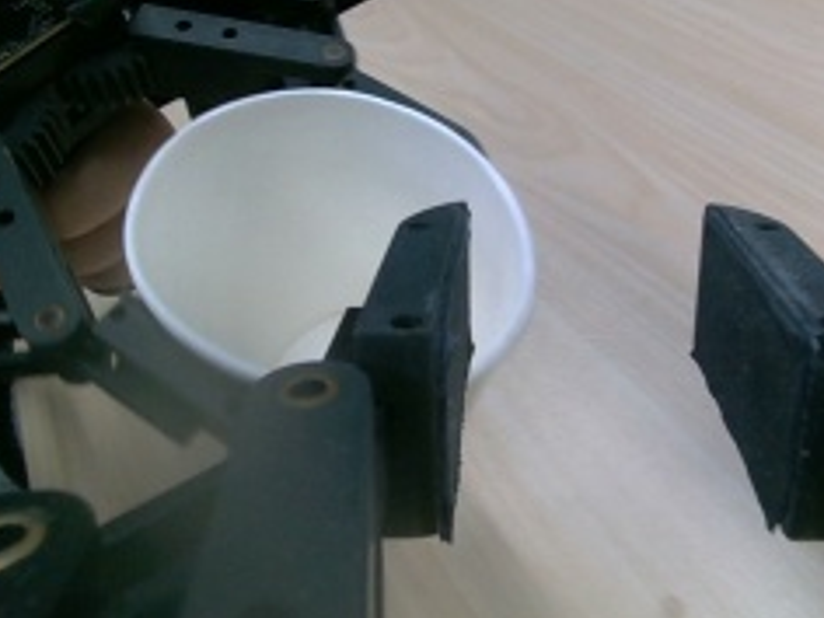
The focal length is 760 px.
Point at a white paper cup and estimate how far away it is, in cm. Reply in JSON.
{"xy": [281, 186], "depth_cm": 16.1}
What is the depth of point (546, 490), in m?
0.233
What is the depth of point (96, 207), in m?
0.177
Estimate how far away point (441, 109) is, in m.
0.392
